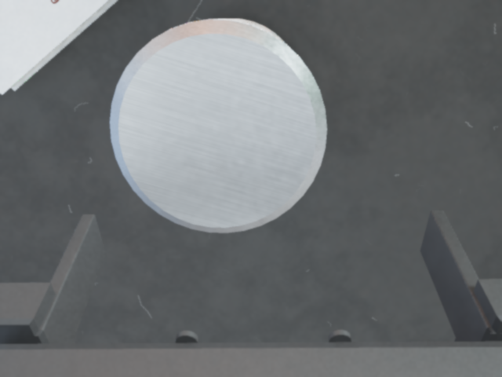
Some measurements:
- Tell me the sideways distance I'd have to cover to line up with the can.
- Relative to the jaws, the side-to-side position of the can is 1.4 cm to the left.
- Distance, please: fingertips to the spot at column 436, row 17.
- From the end effector fingertips to the spot at column 436, row 17 it is 16.6 cm.
- How far is the spot at column 293, row 261 from the end of the gripper fingers?
- The distance from the fingertips to the spot at column 293, row 261 is 14.7 cm.
- In the left-right direction, how far is the spot at column 278, row 58 from the fingers?
- Measured left/right from the fingertips, the spot at column 278, row 58 sits 0.5 cm to the right.
